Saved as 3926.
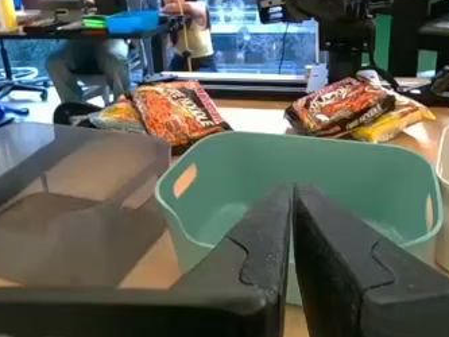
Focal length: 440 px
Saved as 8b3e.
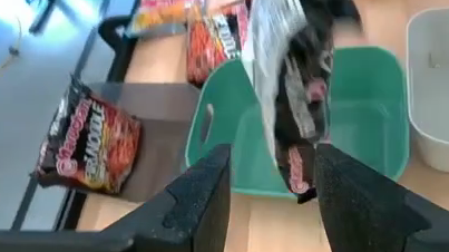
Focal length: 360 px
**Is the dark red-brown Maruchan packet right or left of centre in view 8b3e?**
left

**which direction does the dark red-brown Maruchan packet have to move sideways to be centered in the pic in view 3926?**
left

